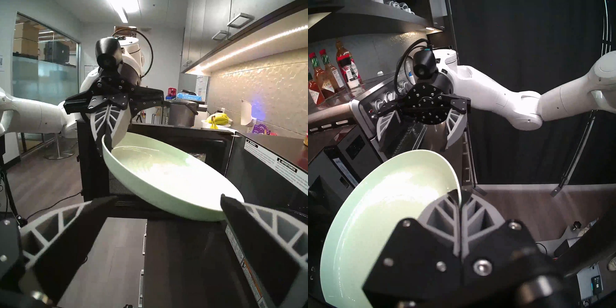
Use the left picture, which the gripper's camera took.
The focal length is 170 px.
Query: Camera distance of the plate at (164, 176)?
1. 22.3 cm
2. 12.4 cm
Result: 1.
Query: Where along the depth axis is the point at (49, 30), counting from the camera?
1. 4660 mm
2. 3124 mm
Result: 2.
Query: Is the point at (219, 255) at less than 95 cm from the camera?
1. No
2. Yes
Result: 2.
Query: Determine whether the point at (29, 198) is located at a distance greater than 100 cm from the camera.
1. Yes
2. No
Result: 1.
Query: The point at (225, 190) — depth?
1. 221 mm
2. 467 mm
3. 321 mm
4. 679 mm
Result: 1.
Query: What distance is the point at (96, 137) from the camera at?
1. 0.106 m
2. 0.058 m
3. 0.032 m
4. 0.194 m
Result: 4.
